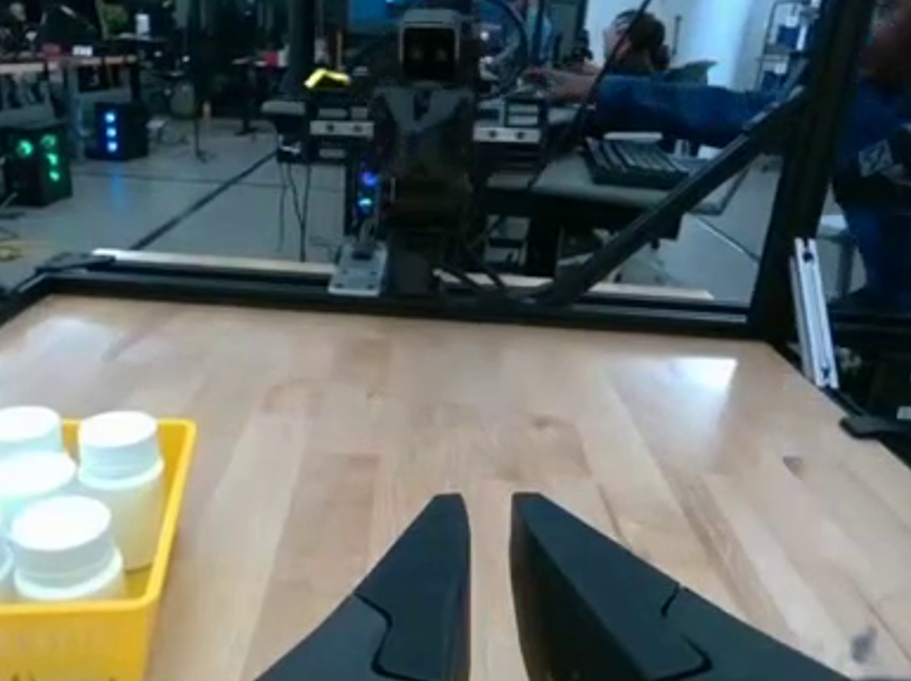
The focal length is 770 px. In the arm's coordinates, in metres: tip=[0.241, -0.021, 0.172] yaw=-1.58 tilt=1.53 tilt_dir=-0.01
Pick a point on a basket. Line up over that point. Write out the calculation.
Basket: at (8, 646)
Where the gripper would land: below the image
Error right in the image ≈ -0.149 m
Error up in the image ≈ 0.132 m
Image right, in the arm's axes = (cos(yaw), sin(yaw)) = (cos(-1.58), sin(-1.58)) = (-0.009, -1.000)
Image up, in the arm's axes = (-sin(yaw), cos(yaw)) = (1.000, -0.009)
Move = error right × image right + error up × image up = -0.149 × (-0.009, -1.000) + 0.132 × (1.000, -0.009) = (0.133, 0.148) m
New position = tip + move = (0.241, -0.021) + (0.133, 0.148) = (0.374, 0.127) m
Length of the move = √(0.133² + 0.148²) = 0.199 m
Lined up already (within 0.02 m)? 0.199 ≥ 0.02, so no
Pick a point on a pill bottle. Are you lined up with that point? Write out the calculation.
Pill bottle: at (69, 568)
Where the gripper would land: below the image
Error right in the image ≈ -0.130 m
Error up in the image ≈ 0.146 m
Image right, in the arm's axes = (cos(yaw), sin(yaw)) = (cos(-1.58), sin(-1.58)) = (-0.009, -1.000)
Image up, in the arm's axes = (-sin(yaw), cos(yaw)) = (1.000, -0.009)
Move = error right × image right + error up × image up = -0.130 × (-0.009, -1.000) + 0.146 × (1.000, -0.009) = (0.147, 0.129) m
New position = tip + move = (0.241, -0.021) + (0.147, 0.129) = (0.388, 0.108) m
Length of the move = √(0.147² + 0.129²) = 0.196 m
Lined up (within 0.02 m)? 0.196 ≥ 0.02, so no
